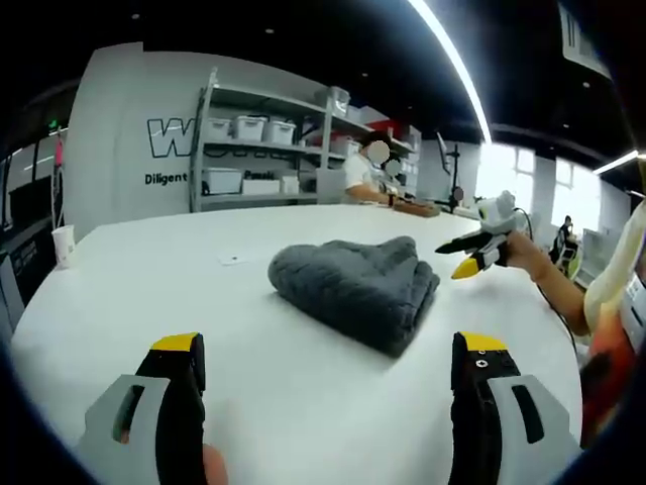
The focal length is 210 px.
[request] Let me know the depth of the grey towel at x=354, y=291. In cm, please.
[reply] About 21.5 centimetres
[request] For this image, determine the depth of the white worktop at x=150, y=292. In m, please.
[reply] About 0.223 metres
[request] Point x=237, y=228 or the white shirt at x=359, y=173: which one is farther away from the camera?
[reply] The white shirt at x=359, y=173
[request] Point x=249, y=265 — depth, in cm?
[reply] About 36.2 centimetres
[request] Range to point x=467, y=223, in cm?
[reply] About 124.5 centimetres
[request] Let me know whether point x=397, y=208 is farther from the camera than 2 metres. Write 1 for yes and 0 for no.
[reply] 0
